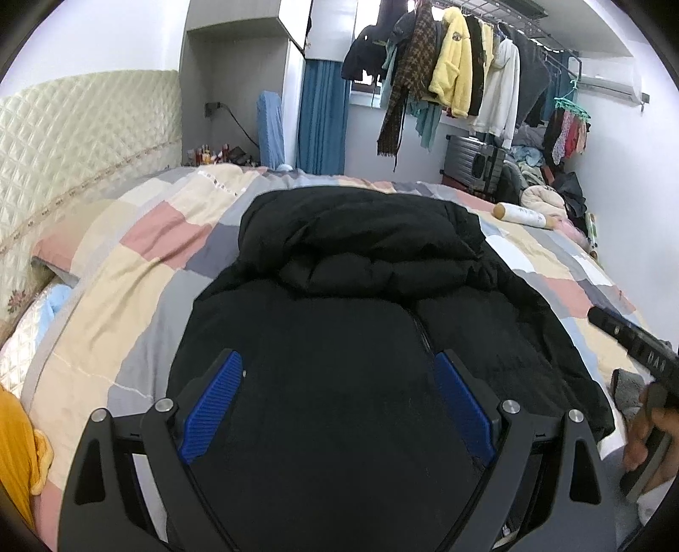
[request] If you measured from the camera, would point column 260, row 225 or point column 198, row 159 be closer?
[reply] point column 260, row 225
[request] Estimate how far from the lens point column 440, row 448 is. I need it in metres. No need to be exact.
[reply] 0.18 m
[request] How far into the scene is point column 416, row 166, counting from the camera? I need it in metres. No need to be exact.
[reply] 2.20 m
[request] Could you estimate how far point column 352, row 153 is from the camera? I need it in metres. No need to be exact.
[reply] 2.11 m
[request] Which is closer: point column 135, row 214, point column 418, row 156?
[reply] point column 135, row 214
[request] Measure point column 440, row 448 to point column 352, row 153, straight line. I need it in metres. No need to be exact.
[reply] 2.31 m
